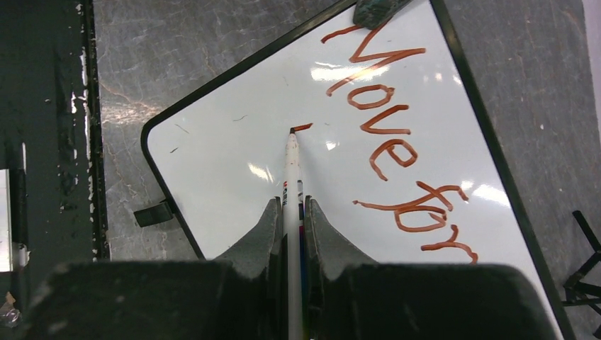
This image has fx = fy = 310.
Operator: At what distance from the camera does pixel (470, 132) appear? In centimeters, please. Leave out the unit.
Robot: 16.2
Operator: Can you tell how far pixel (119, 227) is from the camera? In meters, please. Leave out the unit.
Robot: 0.235
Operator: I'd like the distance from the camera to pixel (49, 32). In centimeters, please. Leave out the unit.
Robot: 22.5
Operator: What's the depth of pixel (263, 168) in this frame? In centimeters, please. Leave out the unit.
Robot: 19.9
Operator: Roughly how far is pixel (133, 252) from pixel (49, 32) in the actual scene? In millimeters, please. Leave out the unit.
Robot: 175
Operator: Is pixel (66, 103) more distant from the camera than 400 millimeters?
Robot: No
